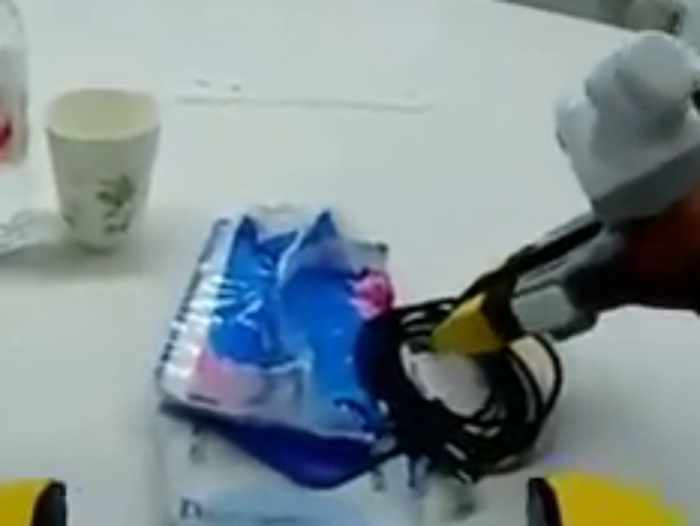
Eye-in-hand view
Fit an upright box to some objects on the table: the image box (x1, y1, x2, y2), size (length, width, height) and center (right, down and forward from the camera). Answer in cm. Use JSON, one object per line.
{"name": "blue tissue pack", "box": [156, 207, 394, 490], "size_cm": [14.6, 10.4, 5.2], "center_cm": [-3.2, 3.2, 31.4]}

